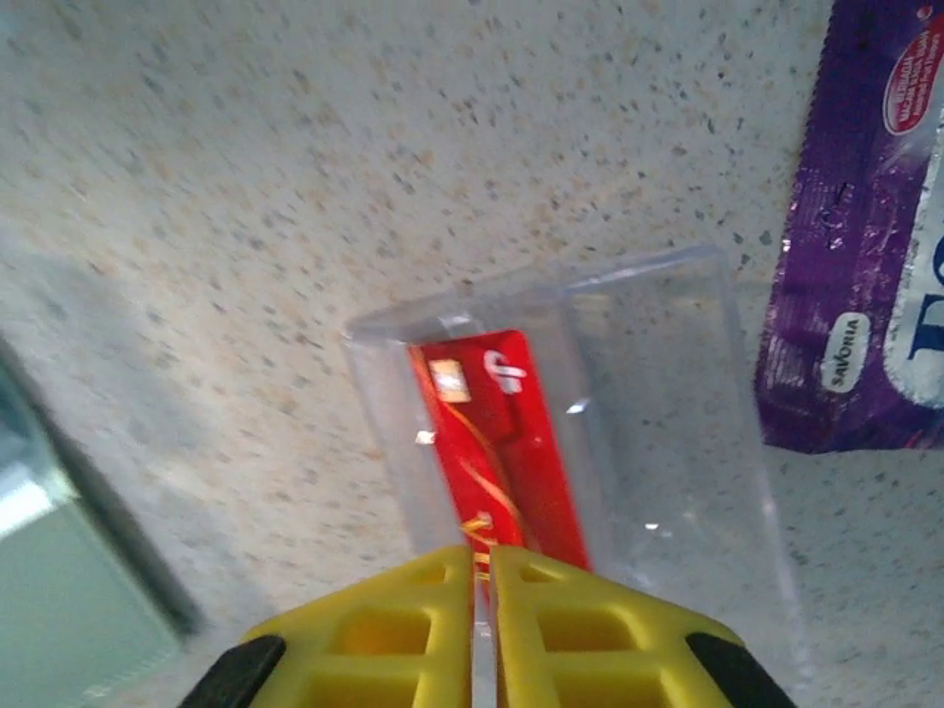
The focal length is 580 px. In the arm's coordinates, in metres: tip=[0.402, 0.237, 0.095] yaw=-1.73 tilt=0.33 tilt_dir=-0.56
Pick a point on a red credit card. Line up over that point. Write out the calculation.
Red credit card: at (494, 444)
Where the gripper would land: (452, 462)
Error right in the image ≈ 0.010 m
Error up in the image ≈ 0.007 m
Image right, in the arm's axes = (cos(yaw), sin(yaw)) = (cos(-1.73), sin(-1.73)) = (-0.159, -0.987)
Image up, in the arm's axes = (-sin(yaw), cos(yaw)) = (0.987, -0.159)
Move = error right × image right + error up × image up = 0.010 × (-0.159, -0.987) + 0.007 × (0.987, -0.159) = (0.005, -0.011) m
Target = tip + move = (0.402, 0.237) + (0.005, -0.011) = (0.407, 0.226) m
Distance to move = √(0.005² + (-0.011)²) = 0.012 m
Lined up to begin with (within 0.02 m)? 0.012 < 0.02, so yes
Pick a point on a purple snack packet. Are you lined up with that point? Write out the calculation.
Purple snack packet: at (863, 221)
Where the gripper would land: (452, 462)
Error right in the image ≈ 0.119 m
Error up in the image ≈ 0.061 m
Image right, in the arm's axes = (cos(yaw), sin(yaw)) = (cos(-1.73), sin(-1.73)) = (-0.159, -0.987)
Image up, in the arm's axes = (-sin(yaw), cos(yaw)) = (0.987, -0.159)
Move = error right × image right + error up × image up = 0.119 × (-0.159, -0.987) + 0.061 × (0.987, -0.159) = (0.041, -0.127) m
Target = tip + move = (0.402, 0.237) + (0.041, -0.127) = (0.443, 0.110) m
Distance to move = √(0.041² + (-0.127)²) = 0.133 m
Lined up (within 0.02 m)? 0.133 ≥ 0.02, so no
